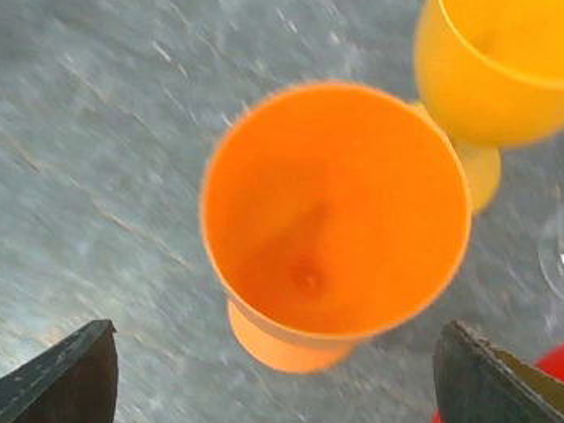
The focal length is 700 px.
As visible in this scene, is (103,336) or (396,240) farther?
(396,240)

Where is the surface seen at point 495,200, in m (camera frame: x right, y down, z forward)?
(0.121, -0.006, 0.394)

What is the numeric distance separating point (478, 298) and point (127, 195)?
0.656 feet

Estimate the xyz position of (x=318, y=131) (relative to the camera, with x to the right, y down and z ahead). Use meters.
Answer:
(0.013, -0.028, 0.244)

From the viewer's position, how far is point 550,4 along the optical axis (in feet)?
0.961

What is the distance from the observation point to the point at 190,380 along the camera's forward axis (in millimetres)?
355

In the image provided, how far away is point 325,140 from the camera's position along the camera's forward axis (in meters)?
0.249

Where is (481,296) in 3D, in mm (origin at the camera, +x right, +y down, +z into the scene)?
(108, 47, 376)

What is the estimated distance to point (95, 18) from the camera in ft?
1.373

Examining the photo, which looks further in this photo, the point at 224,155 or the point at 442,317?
the point at 442,317

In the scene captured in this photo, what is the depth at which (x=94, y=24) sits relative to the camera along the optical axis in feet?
1.368

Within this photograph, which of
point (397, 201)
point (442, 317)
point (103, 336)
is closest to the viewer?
point (103, 336)

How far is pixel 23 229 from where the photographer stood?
1.234 feet

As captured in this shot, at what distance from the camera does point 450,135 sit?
29.9 cm

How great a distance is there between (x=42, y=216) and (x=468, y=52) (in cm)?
24.7

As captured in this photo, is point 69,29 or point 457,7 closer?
point 457,7

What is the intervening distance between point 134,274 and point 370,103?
0.191 meters

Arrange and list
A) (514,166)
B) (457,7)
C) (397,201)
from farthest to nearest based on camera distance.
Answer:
(514,166) → (457,7) → (397,201)

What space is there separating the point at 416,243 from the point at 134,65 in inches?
9.20

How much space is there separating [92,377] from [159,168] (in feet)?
0.895

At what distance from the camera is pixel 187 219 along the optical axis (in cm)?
38.2

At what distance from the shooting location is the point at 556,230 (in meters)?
0.390

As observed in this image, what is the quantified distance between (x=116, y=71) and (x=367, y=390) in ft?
0.752
